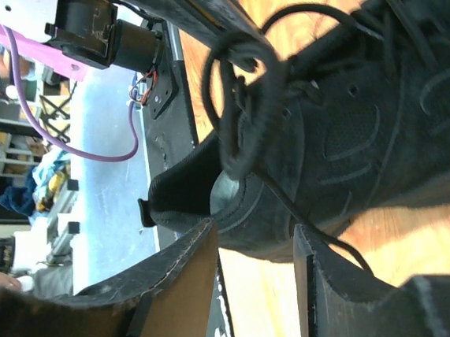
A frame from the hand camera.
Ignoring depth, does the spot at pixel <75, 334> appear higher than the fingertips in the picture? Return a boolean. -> false
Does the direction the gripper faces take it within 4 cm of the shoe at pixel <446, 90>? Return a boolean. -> false
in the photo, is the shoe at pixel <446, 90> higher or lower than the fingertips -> higher
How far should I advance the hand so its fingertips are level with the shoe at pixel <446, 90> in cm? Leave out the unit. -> 3.2
